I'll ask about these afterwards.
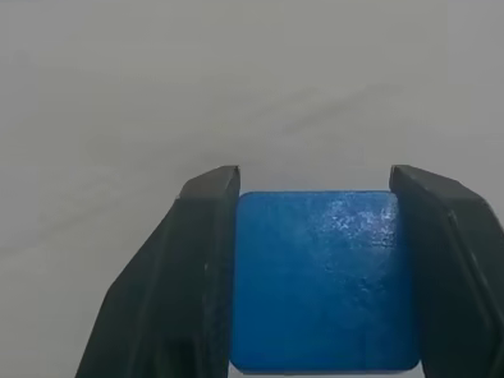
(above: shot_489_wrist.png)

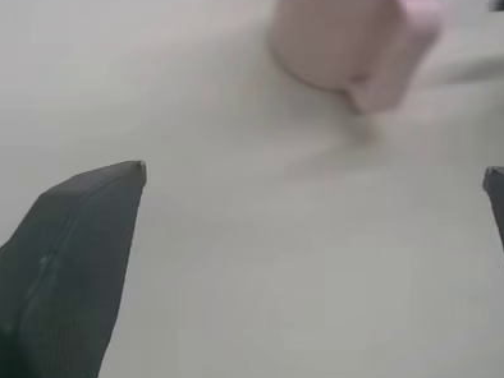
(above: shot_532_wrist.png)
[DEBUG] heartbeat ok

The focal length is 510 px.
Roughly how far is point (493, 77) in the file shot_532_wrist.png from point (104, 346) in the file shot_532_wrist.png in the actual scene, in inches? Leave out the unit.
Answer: 10.7
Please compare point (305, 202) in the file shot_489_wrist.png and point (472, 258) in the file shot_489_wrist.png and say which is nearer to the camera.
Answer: point (472, 258) in the file shot_489_wrist.png
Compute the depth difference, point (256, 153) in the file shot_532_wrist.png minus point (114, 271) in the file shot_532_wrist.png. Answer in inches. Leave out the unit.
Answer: 6.6
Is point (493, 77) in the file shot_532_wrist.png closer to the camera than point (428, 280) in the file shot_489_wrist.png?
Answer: no
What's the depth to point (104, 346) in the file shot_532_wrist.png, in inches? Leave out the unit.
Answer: 3.2
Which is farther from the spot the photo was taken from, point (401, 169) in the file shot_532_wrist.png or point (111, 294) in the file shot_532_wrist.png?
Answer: point (401, 169) in the file shot_532_wrist.png
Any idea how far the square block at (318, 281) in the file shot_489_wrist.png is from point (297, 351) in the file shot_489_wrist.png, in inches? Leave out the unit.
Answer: 0.5
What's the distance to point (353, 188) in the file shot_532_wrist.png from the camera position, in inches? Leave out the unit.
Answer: 9.6
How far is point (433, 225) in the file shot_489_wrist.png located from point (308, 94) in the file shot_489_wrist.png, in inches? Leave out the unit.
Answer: 6.8
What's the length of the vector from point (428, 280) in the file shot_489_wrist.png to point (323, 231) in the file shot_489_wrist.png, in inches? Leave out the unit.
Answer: 0.8
